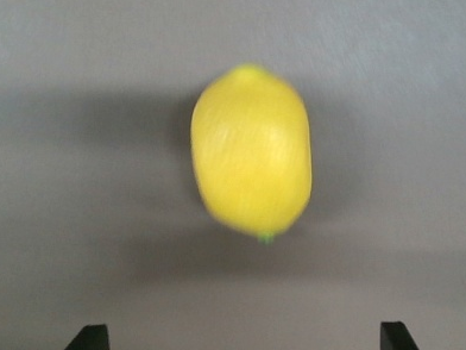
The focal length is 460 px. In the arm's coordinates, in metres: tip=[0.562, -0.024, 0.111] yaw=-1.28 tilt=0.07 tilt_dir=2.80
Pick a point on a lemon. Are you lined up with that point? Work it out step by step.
Lemon: at (251, 151)
Going straight down, the gripper lands at: (263, 232)
Offset right in the image ≈ -0.002 m
Offset up in the image ≈ 0.056 m
Image right, in the arm's axes = (cos(yaw), sin(yaw)) = (cos(-1.28), sin(-1.28)) = (0.287, -0.958)
Image up, in the arm's axes = (-sin(yaw), cos(yaw)) = (0.958, 0.287)
Move = offset right * image right + offset up * image up = -0.002 * (0.287, -0.958) + 0.056 * (0.958, 0.287) = (0.053, 0.018) m
Goal = tip + move = (0.562, -0.024) + (0.053, 0.018) = (0.615, -0.006) m
Distance to move = sqrt(0.053^2 + 0.018^2) = 0.056 m
Lined up (within 0.02 m)? 0.056 >= 0.02, so no
